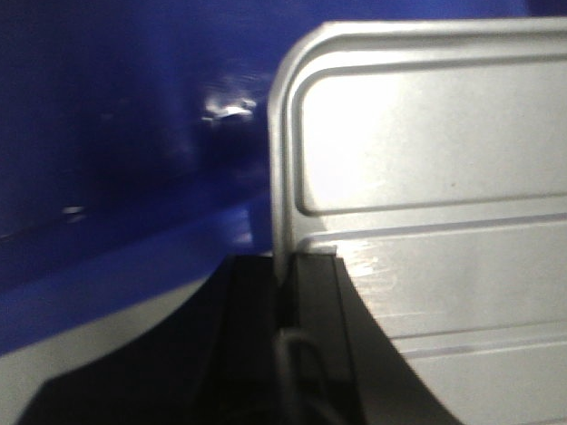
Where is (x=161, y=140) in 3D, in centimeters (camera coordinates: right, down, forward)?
(-7.8, -4.6, 28.5)

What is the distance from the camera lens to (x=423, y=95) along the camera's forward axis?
117mm

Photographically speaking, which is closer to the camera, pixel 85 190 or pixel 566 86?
pixel 566 86

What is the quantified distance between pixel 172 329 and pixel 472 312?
0.338ft

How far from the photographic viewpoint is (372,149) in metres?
0.120

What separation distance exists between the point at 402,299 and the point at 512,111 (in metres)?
0.063

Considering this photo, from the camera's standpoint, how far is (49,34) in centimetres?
27.0

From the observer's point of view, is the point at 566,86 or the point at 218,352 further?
the point at 566,86

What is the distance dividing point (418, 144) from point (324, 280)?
0.049 m

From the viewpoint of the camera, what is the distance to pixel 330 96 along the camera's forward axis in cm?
11.3

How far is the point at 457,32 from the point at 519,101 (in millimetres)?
32

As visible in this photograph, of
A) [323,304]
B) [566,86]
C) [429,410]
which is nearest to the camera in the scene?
[429,410]

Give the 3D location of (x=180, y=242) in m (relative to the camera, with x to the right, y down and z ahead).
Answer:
(-0.034, 0.010, 0.150)

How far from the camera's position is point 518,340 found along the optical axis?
0.151m

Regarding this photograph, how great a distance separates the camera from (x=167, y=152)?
28.6cm

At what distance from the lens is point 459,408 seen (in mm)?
156

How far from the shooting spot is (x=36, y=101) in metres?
0.275

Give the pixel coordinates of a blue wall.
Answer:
(113, 121)
